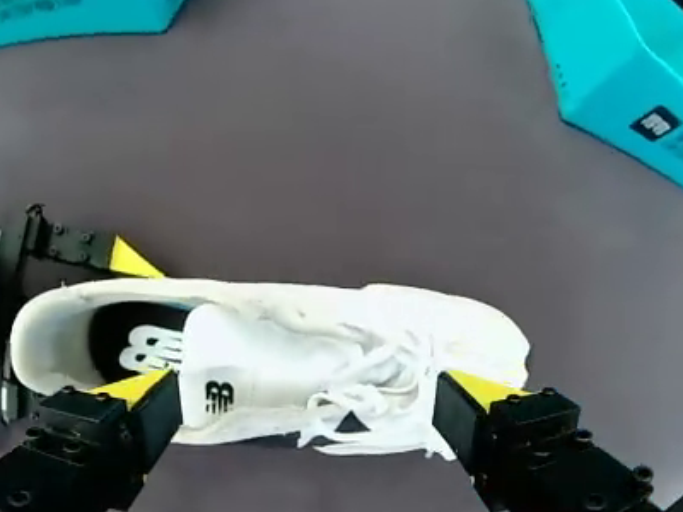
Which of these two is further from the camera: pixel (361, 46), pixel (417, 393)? pixel (361, 46)
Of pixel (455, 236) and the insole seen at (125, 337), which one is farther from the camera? pixel (455, 236)
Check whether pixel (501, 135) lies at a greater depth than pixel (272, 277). yes
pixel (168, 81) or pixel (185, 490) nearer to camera pixel (185, 490)
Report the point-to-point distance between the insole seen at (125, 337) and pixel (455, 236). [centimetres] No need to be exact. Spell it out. twenty-four centimetres
